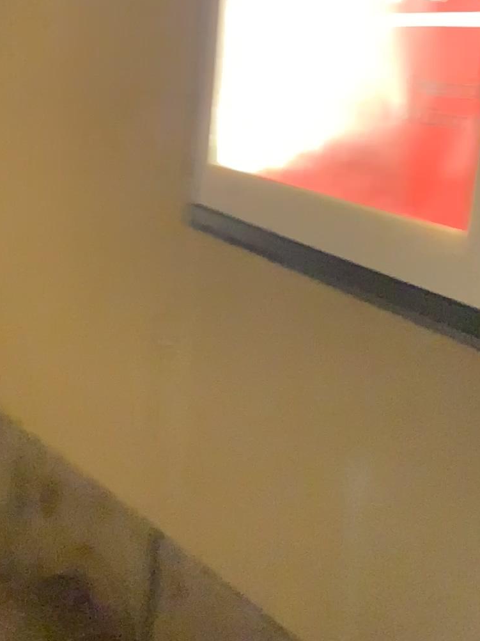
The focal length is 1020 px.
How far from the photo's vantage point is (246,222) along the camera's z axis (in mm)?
1712

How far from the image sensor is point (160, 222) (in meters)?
2.17

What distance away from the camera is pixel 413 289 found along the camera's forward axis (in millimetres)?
1302

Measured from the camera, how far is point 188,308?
2028 millimetres

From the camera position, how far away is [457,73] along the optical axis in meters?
1.37

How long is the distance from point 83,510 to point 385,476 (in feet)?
4.50

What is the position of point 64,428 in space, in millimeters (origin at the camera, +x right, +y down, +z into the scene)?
(-470, 290, 2770)

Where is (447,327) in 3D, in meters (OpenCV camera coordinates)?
(0.26, 0.01, 1.27)

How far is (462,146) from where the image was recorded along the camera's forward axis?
1372 mm

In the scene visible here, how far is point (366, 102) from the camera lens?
1.60 metres

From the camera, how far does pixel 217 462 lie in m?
1.92

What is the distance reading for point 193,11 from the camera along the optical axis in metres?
1.94

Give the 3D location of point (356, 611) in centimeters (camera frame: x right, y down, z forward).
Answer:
(17, 43, 152)

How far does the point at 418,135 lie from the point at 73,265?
4.63ft
